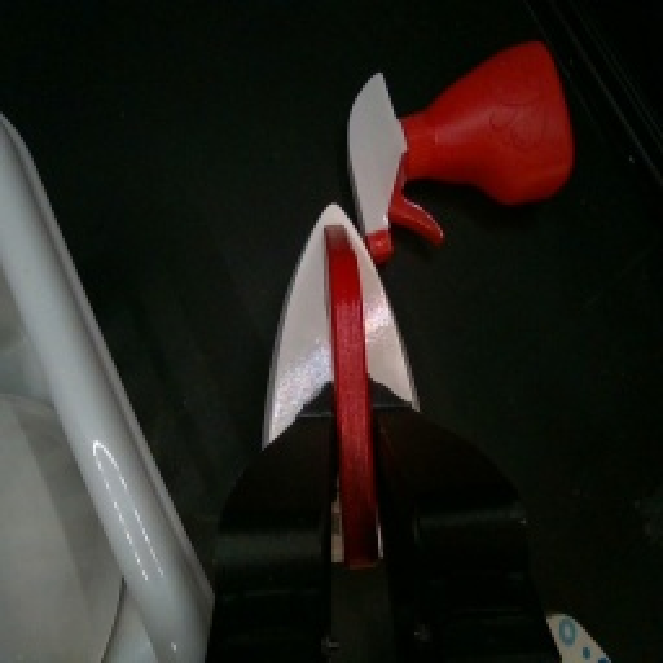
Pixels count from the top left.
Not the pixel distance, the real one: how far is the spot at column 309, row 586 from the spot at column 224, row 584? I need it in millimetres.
15mm
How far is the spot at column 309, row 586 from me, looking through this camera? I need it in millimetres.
70mm
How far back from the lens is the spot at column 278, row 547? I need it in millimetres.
70mm
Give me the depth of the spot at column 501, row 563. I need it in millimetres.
72mm
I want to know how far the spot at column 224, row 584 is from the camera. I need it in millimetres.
69mm
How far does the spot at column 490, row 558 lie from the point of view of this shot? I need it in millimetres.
72mm
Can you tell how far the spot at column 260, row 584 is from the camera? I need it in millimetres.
70mm
